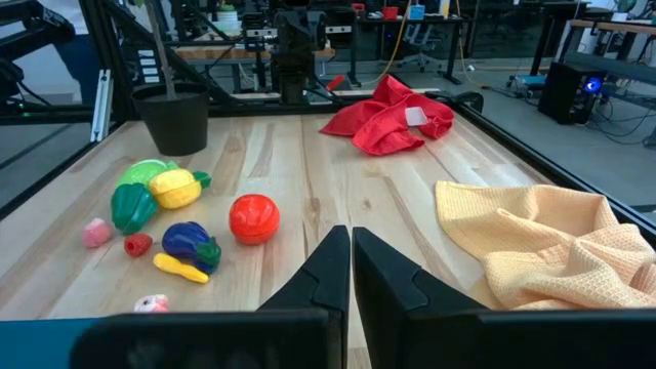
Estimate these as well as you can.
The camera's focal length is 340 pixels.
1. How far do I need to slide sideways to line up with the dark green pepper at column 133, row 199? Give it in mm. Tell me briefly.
Around 223 mm to the left.
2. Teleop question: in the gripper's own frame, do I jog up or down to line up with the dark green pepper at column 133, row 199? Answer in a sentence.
It's down in the gripper's frame.
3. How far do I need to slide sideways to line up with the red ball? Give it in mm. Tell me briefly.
Around 86 mm to the left.
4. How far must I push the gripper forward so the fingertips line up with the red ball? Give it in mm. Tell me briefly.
224 mm.
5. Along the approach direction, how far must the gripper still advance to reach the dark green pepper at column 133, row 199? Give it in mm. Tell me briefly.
Looks like 243 mm.
